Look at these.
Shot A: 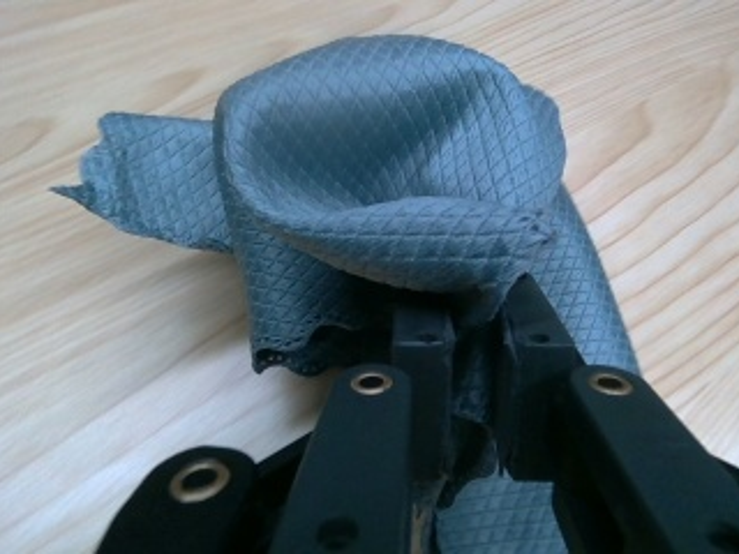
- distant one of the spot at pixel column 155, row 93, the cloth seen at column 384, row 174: The spot at pixel column 155, row 93.
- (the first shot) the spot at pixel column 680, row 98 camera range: 7 in.
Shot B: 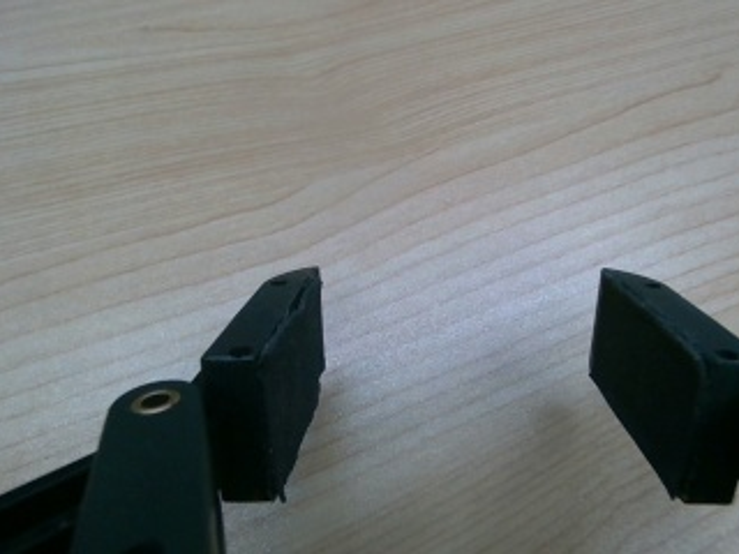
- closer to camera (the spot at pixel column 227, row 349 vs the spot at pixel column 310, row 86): The spot at pixel column 227, row 349.
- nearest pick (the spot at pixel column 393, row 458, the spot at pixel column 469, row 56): The spot at pixel column 393, row 458.
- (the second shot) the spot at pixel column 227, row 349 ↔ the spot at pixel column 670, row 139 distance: 6 in.
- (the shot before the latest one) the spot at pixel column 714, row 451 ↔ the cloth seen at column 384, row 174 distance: 4 in.
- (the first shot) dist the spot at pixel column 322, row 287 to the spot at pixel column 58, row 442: 3 in.
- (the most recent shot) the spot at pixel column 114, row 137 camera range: 6 in.
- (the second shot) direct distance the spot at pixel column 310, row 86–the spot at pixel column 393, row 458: 5 in.
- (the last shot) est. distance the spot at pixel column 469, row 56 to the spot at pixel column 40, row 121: 6 in.
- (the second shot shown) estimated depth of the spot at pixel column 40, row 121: 6 in.
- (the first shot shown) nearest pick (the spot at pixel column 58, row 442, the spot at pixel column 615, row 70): The spot at pixel column 58, row 442.
